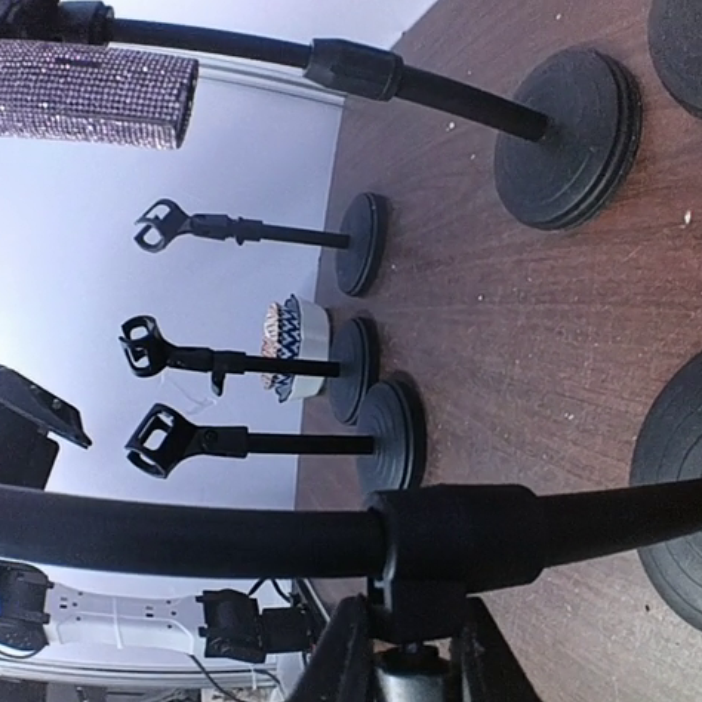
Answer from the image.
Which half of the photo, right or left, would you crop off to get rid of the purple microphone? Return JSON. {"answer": "left"}
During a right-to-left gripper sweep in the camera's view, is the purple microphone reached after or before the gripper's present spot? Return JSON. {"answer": "after"}
